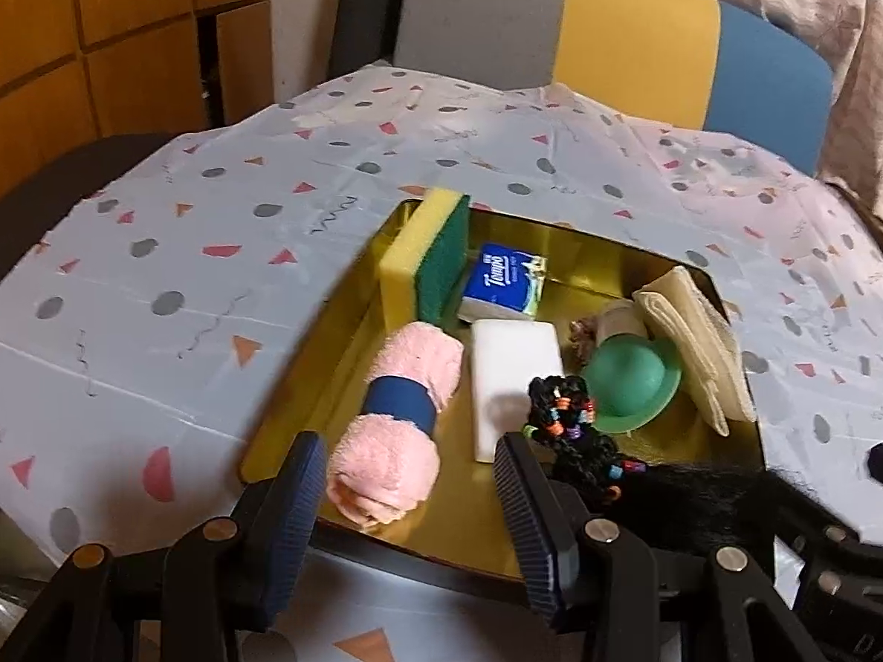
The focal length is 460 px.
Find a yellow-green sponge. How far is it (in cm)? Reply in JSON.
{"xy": [421, 269], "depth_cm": 27.6}
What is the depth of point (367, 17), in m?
0.982
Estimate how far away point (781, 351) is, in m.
0.345
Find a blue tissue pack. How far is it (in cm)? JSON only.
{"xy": [503, 286], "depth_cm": 31.7}
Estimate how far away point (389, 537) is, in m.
0.221
